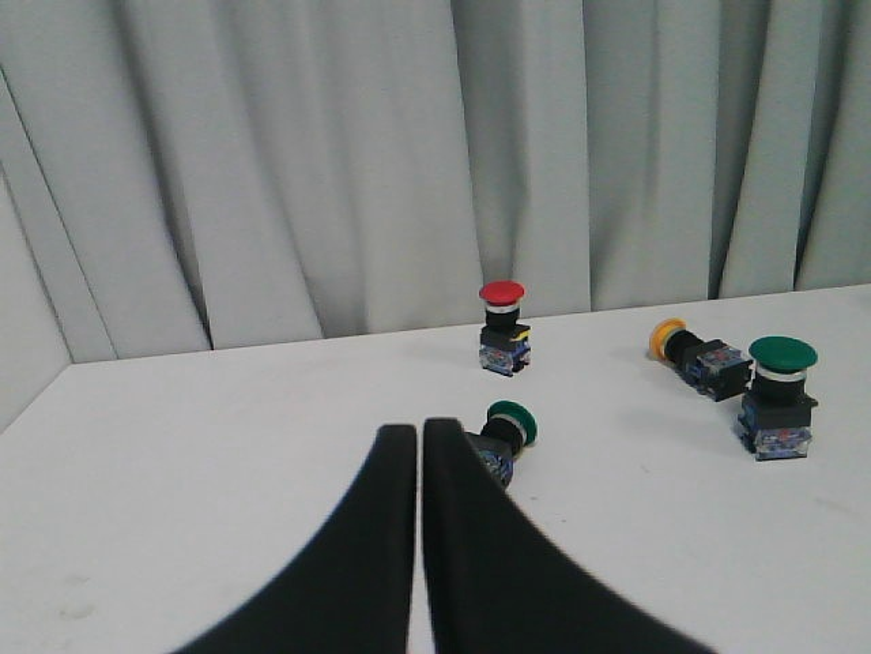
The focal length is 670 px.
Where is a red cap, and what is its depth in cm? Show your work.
Pixel: (500, 293)
Edges: (479, 293), (524, 293)
Size in pixels = 524 − 479 = 45 px
Actual size ≈ 3.8 cm
Distance from the camera = focal length × actual size ÷ size in pixels = 670 × 3.8 ÷ 45 = 56.6 cm
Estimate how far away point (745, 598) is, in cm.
34.9
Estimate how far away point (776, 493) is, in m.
0.417
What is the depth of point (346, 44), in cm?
56.8
